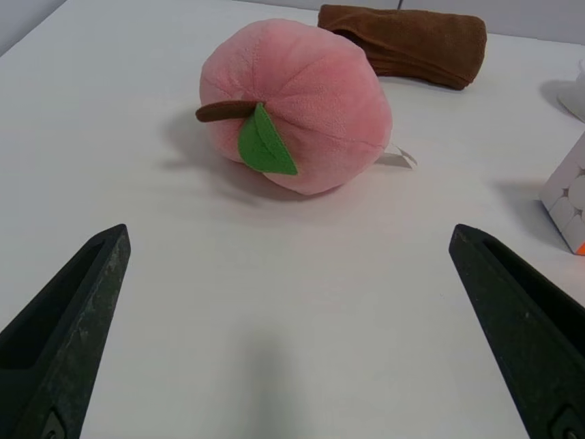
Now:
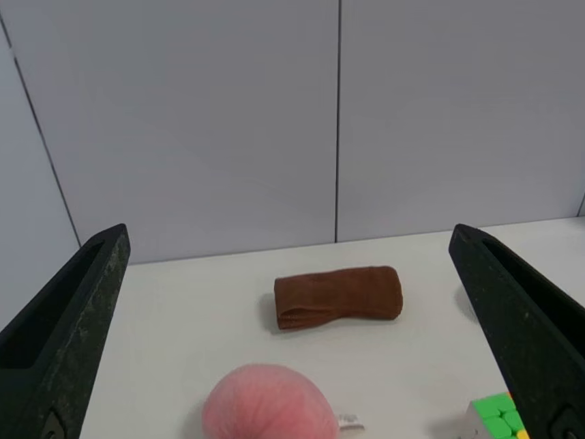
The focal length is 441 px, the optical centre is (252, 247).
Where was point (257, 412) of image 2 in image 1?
[290, 53]
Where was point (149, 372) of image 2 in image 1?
[136, 72]
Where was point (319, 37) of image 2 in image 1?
out of view
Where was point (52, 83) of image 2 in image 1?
out of view
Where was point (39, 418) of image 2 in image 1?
on the gripper
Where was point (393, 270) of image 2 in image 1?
[480, 21]
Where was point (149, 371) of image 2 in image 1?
[136, 72]
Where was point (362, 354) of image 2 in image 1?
[416, 109]
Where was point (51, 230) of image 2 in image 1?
out of view
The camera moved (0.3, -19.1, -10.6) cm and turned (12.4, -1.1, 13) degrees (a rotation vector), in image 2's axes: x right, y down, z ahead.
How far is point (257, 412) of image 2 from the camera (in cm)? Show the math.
In image 1: (290, 53)
Lens distortion: small
Corrected for the turn = (290, 53) rotated by (-12.4, 1.1, -13) degrees = (264, 154)
Shift in y = 154 - 412 = -258 px
Pixels from centre = 154 - 247 = -93 px
Depth = (focal length × move down - pixels from centre × move ahead) / shift = (441 × (-19.1) - (-93) × (-10.6)) / (-258) = (-8423.1 - 985.8) / (-258) = -9408.9 / (-258) = 36.5 cm
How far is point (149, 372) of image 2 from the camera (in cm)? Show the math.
In image 1: (136, 72)
Lens distortion: small
Corrected for the turn = (136, 72) rotated by (-12.4, 1.1, -13) degrees = (127, 202)
Shift in y = 202 - 372 = -170 px
Pixels from centre = 202 - 247 = -45 px
Depth = (focal length × move down - pixels from centre × move ahead) / shift = (441 × (-19.1) - (-45) × (-10.6)) / (-170) = (-8423.1 - 477) / (-170) = -8900.1 / (-170) = 52.4 cm
